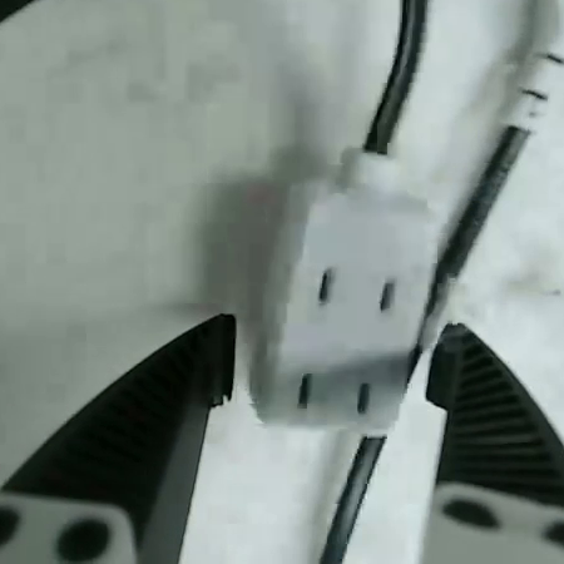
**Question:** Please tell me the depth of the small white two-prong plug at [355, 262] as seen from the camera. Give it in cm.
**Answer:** ~11.6 centimeters

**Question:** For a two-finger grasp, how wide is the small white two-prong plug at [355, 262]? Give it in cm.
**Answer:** ~3.3 centimeters

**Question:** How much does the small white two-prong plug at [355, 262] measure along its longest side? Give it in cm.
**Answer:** ~5.7 centimeters

